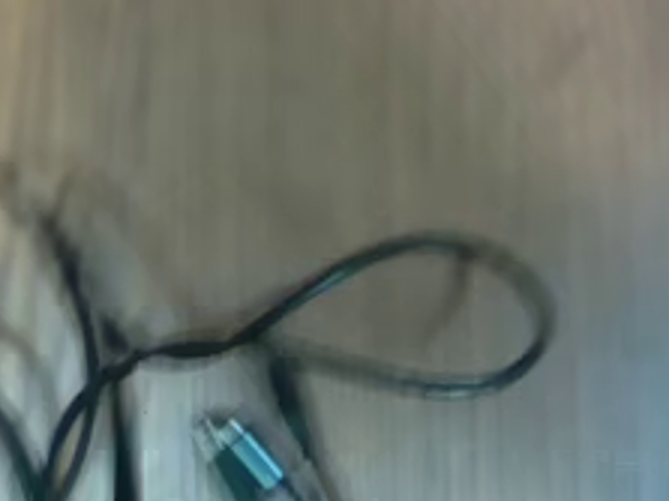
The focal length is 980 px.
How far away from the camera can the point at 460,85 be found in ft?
1.211

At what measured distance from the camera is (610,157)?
37.3 cm

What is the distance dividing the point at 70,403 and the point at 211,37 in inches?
5.67

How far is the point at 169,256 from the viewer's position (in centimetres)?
35.4

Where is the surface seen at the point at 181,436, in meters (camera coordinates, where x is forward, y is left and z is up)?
(0.350, 0.056, -0.068)

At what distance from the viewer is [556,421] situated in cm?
36.5

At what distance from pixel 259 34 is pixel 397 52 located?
0.050 m

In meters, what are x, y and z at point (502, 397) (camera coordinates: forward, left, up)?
(0.363, -0.058, -0.053)

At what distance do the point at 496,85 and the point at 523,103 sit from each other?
0.011 meters

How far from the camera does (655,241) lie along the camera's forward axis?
1.224ft

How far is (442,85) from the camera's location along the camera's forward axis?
1.209 feet

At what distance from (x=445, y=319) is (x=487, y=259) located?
0.085ft

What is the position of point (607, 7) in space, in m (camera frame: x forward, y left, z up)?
(0.376, -0.093, 0.085)

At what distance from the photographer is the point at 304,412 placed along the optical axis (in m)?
0.355

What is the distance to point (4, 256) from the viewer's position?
347mm

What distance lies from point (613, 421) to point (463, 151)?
0.109 m

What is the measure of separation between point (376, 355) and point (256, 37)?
0.123 metres

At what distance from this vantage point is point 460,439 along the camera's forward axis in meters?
0.361
